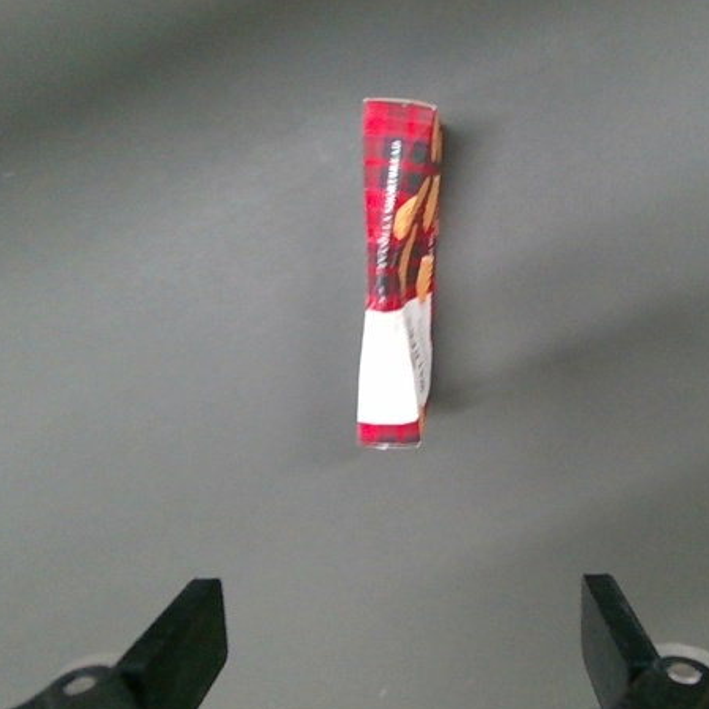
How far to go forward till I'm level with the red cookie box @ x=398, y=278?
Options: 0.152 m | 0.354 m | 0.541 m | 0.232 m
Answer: 0.232 m
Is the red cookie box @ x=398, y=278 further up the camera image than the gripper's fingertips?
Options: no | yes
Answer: yes
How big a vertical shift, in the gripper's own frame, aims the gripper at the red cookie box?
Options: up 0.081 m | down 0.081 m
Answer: up 0.081 m
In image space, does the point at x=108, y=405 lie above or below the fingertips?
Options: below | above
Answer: above
